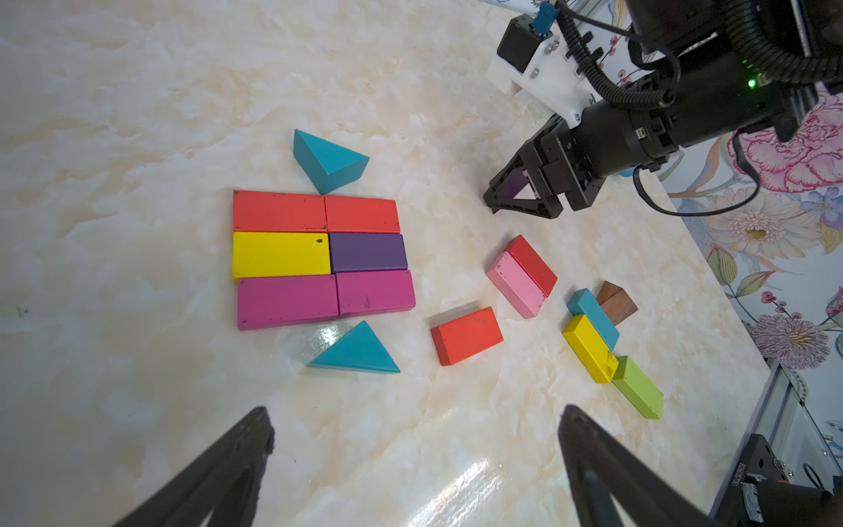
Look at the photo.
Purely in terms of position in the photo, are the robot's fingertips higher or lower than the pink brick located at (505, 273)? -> Lower.
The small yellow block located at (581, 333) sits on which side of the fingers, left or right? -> right
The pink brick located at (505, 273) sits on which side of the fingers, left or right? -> right
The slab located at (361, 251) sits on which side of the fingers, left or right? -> left
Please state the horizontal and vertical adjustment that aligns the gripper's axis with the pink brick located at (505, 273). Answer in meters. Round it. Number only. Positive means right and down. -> [0.08, 0.05]
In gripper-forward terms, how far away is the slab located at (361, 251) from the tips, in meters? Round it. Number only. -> 0.14
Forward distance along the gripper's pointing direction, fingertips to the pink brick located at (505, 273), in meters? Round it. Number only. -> 0.18
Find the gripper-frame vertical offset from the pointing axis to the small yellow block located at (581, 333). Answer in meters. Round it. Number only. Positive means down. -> 0.11
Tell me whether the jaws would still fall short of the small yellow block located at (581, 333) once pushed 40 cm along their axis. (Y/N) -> N.
